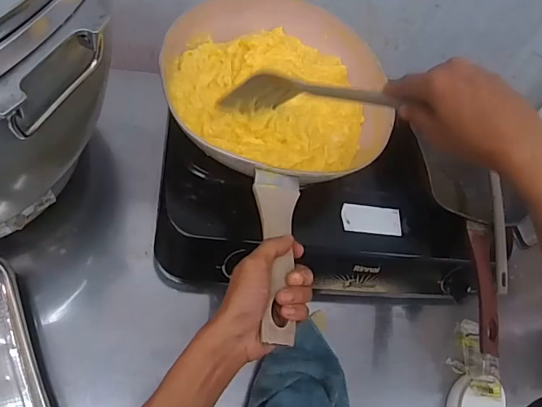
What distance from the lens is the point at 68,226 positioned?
72.5 centimetres

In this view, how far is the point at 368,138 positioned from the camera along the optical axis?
610 millimetres

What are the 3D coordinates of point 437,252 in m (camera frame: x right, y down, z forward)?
(0.260, 0.071, 0.654)

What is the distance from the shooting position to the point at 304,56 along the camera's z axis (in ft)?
2.014

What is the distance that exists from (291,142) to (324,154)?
0.152ft

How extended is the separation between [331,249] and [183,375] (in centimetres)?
31.4

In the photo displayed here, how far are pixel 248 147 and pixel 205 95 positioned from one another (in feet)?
0.376

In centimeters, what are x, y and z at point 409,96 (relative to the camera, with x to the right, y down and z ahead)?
(11.6, -8.6, 34.9)

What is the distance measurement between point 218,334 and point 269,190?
0.175 m

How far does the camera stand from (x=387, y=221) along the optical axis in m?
0.637

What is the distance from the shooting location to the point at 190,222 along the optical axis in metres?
0.584

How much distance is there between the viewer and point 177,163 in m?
0.593

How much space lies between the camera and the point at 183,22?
55.3 cm

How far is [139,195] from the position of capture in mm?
990

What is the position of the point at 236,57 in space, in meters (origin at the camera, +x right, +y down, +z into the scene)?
(-0.041, -0.198, 0.587)

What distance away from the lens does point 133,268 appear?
1.077m
